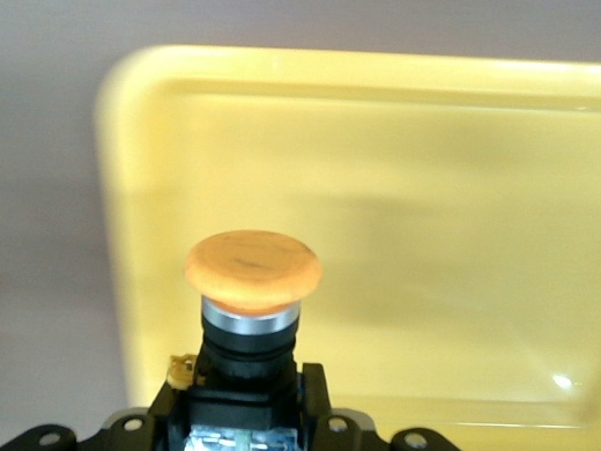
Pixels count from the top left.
How much larger is the depth of the spot at pixel 517,398 than that of the yellow-capped button located at 252,271? Round it. Write numbers in words. -> eighteen centimetres
Which of the yellow tray located at 462,76 and the spot at pixel 495,366 is at the front, depth-wise? -> the yellow tray located at 462,76
The spot at pixel 108,4 and the spot at pixel 499,422: which is further from the camera? -> the spot at pixel 499,422
Is the spot at pixel 121,118 at a shallower depth than the spot at pixel 379,345? (yes/no) -> yes
What's the depth of the spot at pixel 38,141 in this frame? Round it. Write numbers in words. -> twenty-three centimetres
How distant is the yellow tray located at 462,76 from the yellow-capped button located at 252,271? Round it. Write numbers in words. -> fourteen centimetres
How far would I have to move to get from the spot at pixel 108,4 to the spot at pixel 517,398 in a straight line? Round it. Write numbers in words. -> thirty-four centimetres
